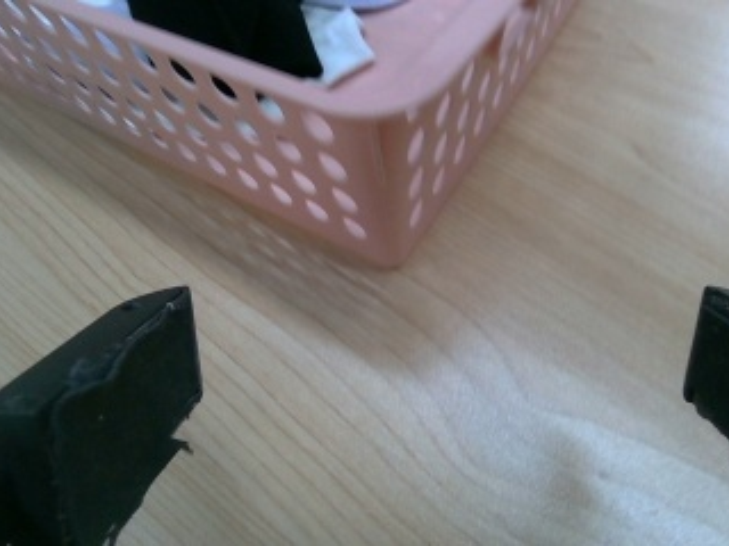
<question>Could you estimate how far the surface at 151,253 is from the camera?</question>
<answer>Its depth is about 196 mm.</answer>
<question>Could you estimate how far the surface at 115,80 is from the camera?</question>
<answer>Its depth is about 169 mm.</answer>
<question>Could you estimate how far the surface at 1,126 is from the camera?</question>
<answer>Its depth is about 246 mm.</answer>
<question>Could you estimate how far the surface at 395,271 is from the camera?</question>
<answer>Its depth is about 176 mm.</answer>
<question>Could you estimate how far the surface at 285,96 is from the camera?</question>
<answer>Its depth is about 105 mm.</answer>
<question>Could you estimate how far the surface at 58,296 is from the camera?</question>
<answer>Its depth is about 193 mm.</answer>
